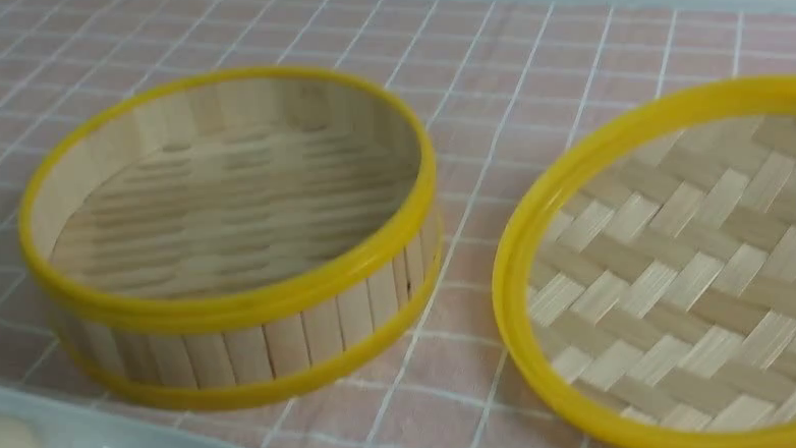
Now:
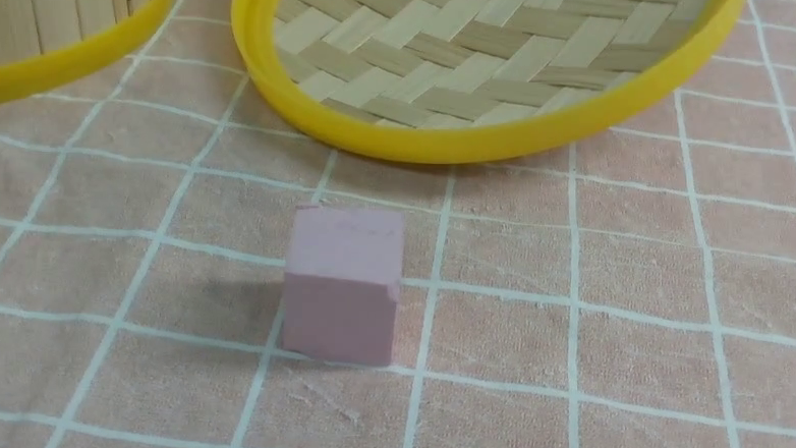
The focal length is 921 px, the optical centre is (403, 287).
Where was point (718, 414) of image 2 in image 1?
out of view
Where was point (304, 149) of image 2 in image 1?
[559, 433]
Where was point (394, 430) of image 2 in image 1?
out of view
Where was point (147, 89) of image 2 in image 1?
[425, 370]
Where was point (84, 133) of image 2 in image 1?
[380, 425]
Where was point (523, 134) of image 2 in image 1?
[763, 446]
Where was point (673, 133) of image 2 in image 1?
out of view
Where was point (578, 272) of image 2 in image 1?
out of view
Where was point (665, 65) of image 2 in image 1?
out of view
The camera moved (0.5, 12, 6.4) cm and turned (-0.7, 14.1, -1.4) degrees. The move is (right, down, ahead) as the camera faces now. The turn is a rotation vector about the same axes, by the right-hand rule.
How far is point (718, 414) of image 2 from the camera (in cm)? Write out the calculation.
Same point in image 1: out of view, so can't triangulate
Depth by eye ≈ 28.8 cm
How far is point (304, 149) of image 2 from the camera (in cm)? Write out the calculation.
Same point in image 1: (559, 433)
Lens distortion: small
With the camera's turn undone = (559, 433) rotated by (0.7, -14.1, 1.4) degrees = (327, 421)
Shift in y = 421 - 149 = 272 px
Pixels from centre = 421 - 287 = 134 px
Depth = (focal length * move down - pixels from centre * move ahead) / shift = (921 * 12 - 134 * 6.4) / 272 = (11052 - 857.6) / 272 = 10194.4 / 272 = 37.5 cm
